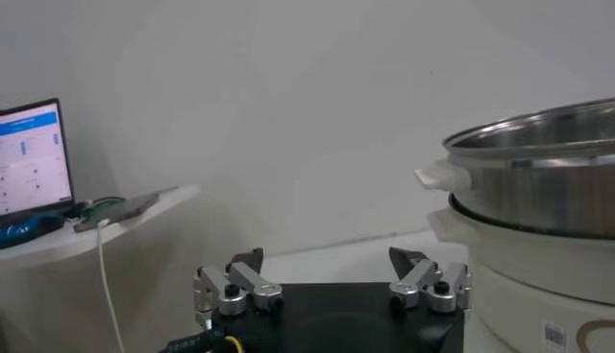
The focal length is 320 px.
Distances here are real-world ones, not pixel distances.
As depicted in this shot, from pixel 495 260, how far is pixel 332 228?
436 mm

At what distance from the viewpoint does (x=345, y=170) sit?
27.27 inches

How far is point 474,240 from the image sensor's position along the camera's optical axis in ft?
1.056

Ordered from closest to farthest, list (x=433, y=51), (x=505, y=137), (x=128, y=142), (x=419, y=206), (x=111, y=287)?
1. (x=505, y=137)
2. (x=433, y=51)
3. (x=419, y=206)
4. (x=128, y=142)
5. (x=111, y=287)

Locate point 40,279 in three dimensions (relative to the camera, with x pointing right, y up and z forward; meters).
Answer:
(-0.762, -0.283, 0.882)

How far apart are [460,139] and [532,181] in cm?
17.1

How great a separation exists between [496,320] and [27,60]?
1069 millimetres

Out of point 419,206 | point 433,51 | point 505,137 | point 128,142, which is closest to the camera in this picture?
point 505,137

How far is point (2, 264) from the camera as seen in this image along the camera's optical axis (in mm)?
358

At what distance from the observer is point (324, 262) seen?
651 millimetres

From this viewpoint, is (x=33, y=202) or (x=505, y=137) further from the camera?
(x=33, y=202)

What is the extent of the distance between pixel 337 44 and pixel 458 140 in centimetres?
35.2

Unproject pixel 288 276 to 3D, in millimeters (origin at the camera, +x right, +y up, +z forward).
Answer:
(-43, -192, 623)

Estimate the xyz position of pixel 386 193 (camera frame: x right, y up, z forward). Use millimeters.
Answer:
(166, -30, 689)

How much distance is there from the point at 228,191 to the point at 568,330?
2.097ft

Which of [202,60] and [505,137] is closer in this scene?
[505,137]

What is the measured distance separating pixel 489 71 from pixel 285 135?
0.429 meters

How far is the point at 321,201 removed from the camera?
715 mm

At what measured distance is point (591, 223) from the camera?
227 mm

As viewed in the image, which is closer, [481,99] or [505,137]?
[505,137]

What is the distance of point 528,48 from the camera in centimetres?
59.3

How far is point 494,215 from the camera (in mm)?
294

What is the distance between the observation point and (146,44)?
0.704 meters
